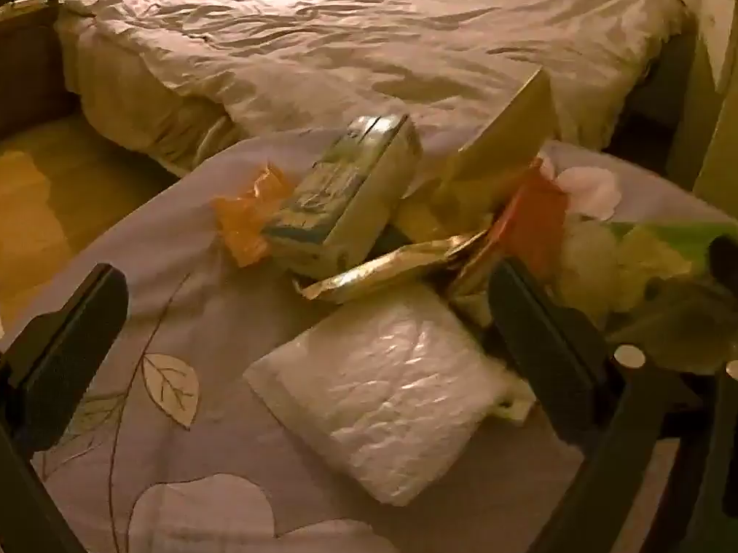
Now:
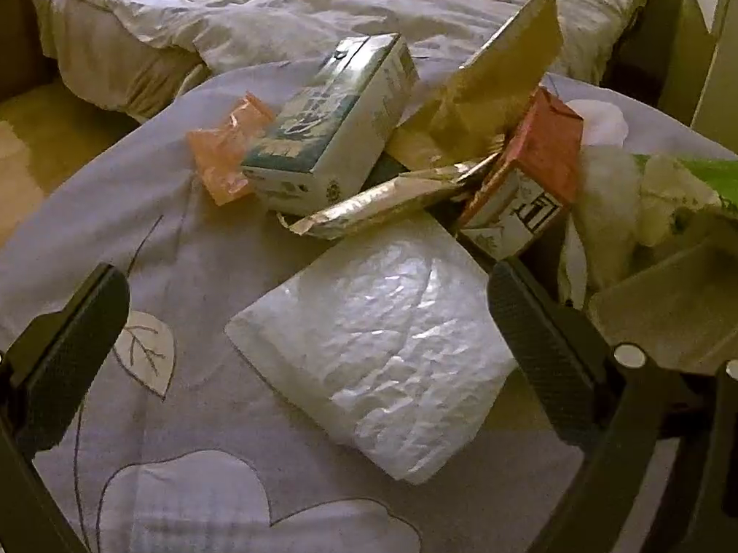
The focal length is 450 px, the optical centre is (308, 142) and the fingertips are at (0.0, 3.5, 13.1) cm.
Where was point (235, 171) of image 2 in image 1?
[256, 236]
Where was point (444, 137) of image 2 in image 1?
[442, 212]
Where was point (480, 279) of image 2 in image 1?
[464, 339]
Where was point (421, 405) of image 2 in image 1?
[404, 443]
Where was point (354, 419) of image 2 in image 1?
[349, 452]
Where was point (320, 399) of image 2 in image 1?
[322, 435]
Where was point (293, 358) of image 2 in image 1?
[302, 400]
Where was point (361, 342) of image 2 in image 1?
[359, 389]
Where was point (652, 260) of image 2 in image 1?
[628, 320]
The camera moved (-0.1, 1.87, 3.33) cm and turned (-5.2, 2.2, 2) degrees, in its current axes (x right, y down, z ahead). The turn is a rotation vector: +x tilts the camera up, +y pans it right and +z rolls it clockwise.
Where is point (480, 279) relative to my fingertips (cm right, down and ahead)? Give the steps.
Match in image 1: (464, 339)
Lens distortion: too large to triangulate
Estimated depth ~ 17.1 cm
Right of the camera ~ 7.1 cm
Down from the camera ~ 5.7 cm
From the fingertips = (right, down, depth) - fingertips = (7.1, 5.7, 17.1) - (0.0, 3.5, 13.1) = (7.1, 2.2, 4.0) cm
Would the fingertips close on that exact spot? no
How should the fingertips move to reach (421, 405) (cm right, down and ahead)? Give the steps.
Match in image 1: (404, 443)
Lens distortion: too large to triangulate
Estimated depth ~ 13.8 cm
Right of the camera ~ 4.1 cm
Down from the camera ~ 9.5 cm
From the fingertips = (right, down, depth) - fingertips = (4.1, 9.5, 13.8) - (0.0, 3.5, 13.1) = (4.1, 6.0, 0.7) cm
Would the fingertips close on that exact spot? no
